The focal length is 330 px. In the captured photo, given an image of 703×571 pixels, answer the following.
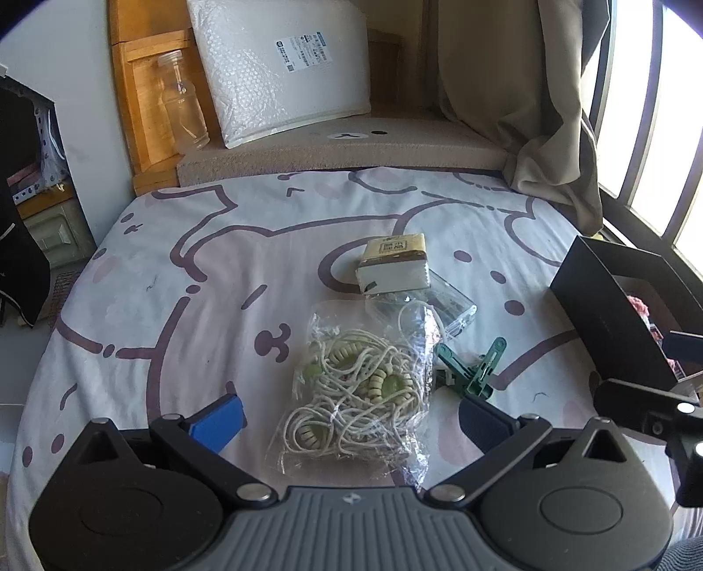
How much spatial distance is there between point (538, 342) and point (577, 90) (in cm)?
44.6

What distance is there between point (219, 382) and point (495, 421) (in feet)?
0.600

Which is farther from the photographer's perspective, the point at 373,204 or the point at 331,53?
the point at 331,53

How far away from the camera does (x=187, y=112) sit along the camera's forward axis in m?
0.407

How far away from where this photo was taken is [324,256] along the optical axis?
31.6cm

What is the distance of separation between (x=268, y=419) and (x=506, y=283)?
0.835 feet

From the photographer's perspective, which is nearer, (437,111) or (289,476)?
(289,476)

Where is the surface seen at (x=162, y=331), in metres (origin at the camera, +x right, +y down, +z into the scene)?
(-0.158, 0.010, 0.245)

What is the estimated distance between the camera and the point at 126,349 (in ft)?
0.756

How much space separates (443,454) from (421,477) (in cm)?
2.2

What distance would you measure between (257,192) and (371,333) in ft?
0.982

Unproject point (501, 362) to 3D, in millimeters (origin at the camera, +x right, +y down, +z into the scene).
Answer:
(120, 34, 237)

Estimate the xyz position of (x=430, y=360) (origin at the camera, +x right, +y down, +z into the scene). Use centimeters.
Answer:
(5.1, 2.6, 20.2)

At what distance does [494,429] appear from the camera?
103 millimetres

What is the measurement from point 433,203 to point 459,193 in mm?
71

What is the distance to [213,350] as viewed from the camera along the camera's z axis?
0.235 meters

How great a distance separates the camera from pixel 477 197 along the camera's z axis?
1.442 feet

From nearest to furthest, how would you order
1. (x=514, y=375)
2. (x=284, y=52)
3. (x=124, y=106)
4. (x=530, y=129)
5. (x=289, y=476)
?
1. (x=289, y=476)
2. (x=514, y=375)
3. (x=124, y=106)
4. (x=284, y=52)
5. (x=530, y=129)

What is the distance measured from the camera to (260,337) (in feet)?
0.809

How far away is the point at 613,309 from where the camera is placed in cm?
21.6

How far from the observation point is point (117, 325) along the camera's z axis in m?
0.247

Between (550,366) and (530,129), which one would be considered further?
(530,129)

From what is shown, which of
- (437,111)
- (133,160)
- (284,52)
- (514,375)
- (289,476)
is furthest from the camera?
(437,111)
